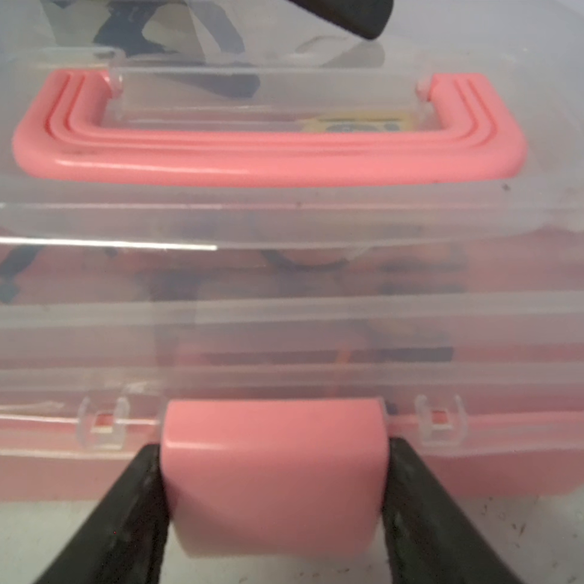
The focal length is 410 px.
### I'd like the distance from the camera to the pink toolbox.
roughly 94 mm

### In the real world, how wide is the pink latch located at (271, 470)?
roughly 44 mm

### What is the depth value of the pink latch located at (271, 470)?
roughly 79 mm

